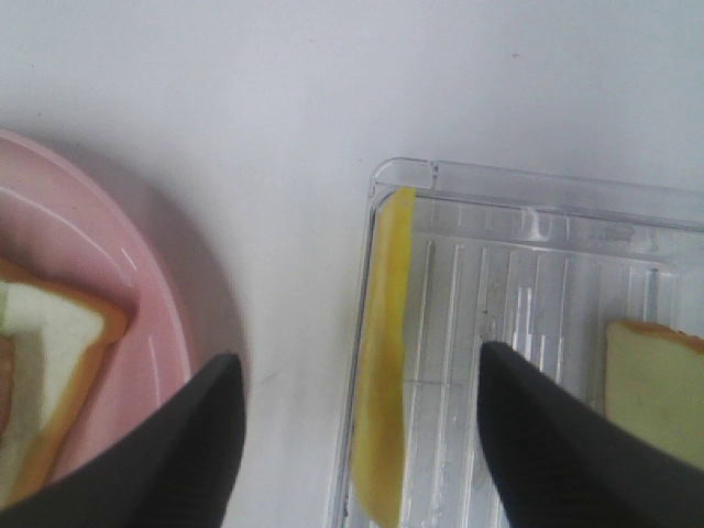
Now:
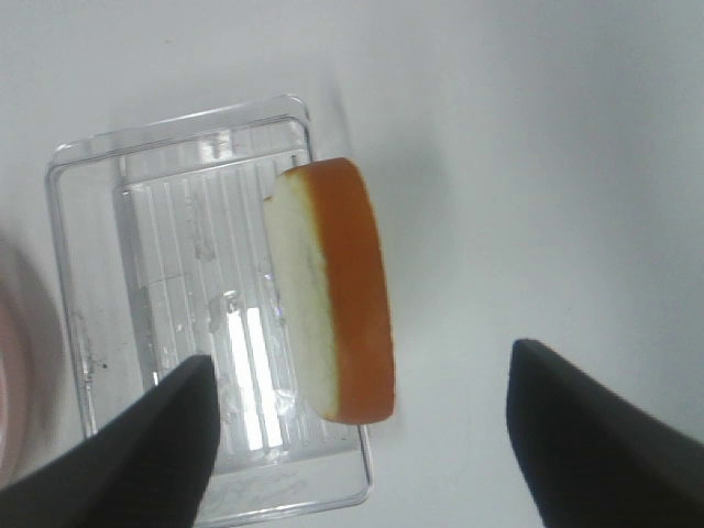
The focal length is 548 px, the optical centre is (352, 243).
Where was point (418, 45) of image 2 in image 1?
out of view
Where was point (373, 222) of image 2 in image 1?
out of view
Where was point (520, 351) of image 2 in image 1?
on the gripper
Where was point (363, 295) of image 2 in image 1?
out of view
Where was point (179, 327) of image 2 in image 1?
[422, 460]
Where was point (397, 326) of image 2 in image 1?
out of view
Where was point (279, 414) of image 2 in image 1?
out of view
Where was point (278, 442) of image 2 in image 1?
out of view
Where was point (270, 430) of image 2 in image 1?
out of view
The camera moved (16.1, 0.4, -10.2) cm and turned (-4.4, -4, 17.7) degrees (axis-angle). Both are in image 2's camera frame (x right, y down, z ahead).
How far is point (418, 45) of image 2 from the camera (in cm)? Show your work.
Same point in image 1: out of view, so can't triangulate
Depth: about 30.5 cm
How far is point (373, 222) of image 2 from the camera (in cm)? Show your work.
Same point in image 1: out of view, so can't triangulate
Depth: about 18.3 cm
